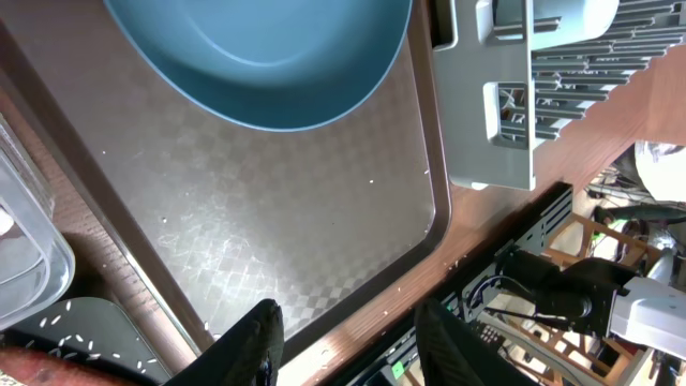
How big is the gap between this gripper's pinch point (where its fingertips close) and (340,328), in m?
0.31

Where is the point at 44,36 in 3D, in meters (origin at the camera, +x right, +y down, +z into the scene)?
(-0.164, -0.085, 0.188)

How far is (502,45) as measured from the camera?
0.29m

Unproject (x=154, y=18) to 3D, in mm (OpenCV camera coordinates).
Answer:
(-112, -103, 203)

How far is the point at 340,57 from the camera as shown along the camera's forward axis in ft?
0.91

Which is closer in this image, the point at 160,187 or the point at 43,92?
the point at 43,92

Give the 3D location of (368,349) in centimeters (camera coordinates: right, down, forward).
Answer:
(2.7, 18.8, 42.0)

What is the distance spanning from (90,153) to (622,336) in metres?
0.53

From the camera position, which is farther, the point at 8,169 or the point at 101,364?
the point at 101,364

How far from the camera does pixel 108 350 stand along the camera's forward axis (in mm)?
250

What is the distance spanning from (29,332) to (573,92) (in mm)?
586

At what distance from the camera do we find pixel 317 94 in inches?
10.39

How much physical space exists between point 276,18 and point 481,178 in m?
0.26

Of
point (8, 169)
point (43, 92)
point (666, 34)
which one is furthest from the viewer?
point (666, 34)

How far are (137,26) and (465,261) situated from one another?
1.490 feet

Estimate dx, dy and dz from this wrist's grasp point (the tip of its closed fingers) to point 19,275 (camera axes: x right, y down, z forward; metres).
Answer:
(-0.146, 0.003, 0.060)

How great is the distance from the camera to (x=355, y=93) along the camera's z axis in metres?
0.26

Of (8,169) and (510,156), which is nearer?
(8,169)

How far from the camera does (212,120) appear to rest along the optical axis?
0.25m

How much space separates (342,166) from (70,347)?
24.3 cm

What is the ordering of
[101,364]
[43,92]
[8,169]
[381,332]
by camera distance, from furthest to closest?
1. [381,332]
2. [101,364]
3. [43,92]
4. [8,169]

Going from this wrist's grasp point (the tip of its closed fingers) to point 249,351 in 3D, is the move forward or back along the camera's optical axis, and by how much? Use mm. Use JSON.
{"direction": "back", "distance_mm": 25}

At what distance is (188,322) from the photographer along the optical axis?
276 mm

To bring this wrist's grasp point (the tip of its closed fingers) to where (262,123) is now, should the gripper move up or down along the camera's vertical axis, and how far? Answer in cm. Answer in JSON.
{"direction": "up", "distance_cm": 7.8}

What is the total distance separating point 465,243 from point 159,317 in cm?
37.5

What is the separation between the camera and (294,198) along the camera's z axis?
0.30m

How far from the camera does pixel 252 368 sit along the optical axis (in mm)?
74
